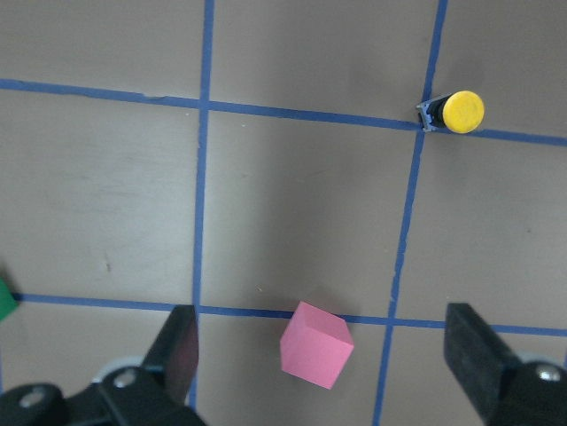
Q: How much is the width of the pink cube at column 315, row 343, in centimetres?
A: About 8.0 centimetres
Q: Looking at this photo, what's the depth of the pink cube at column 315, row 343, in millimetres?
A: About 437 millimetres
